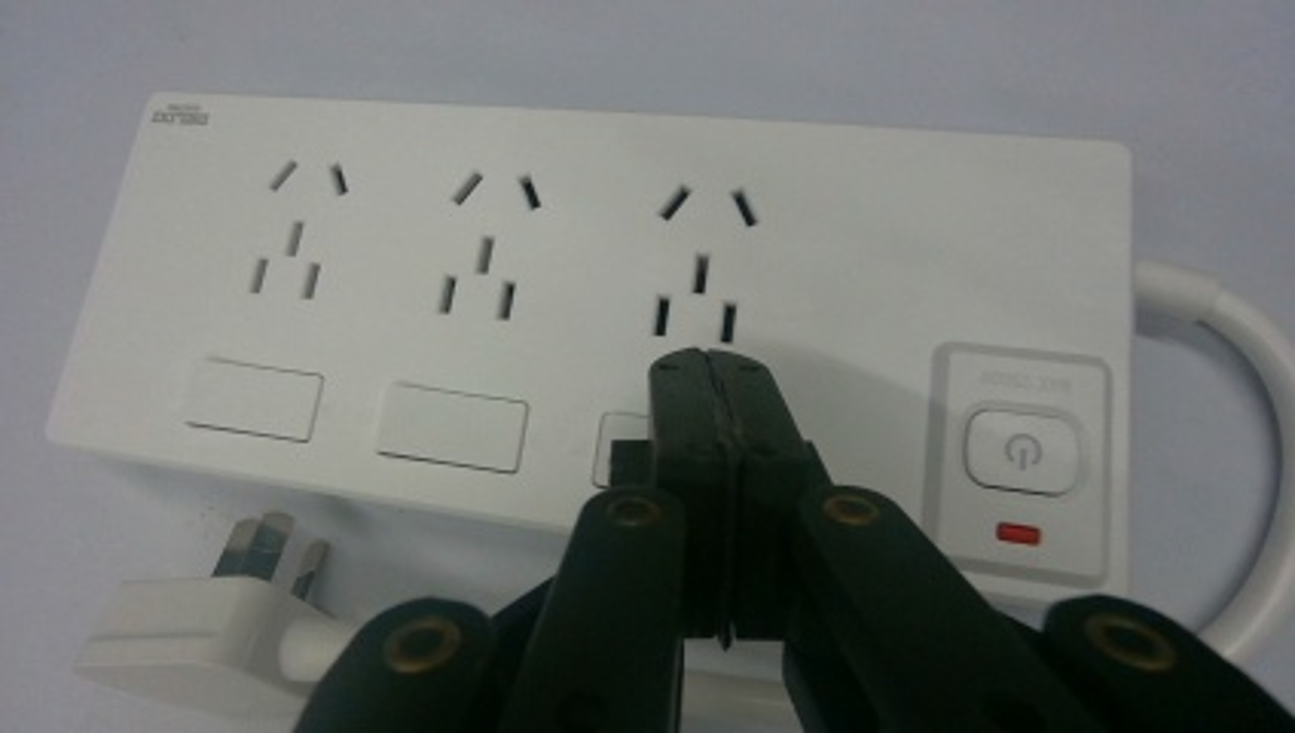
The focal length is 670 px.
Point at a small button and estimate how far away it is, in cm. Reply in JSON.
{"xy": [1021, 447], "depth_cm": 11.1}
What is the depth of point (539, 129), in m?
0.14
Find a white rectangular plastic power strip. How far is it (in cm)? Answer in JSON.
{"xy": [401, 279], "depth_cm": 13.7}
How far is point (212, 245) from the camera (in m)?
0.14
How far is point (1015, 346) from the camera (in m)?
0.12
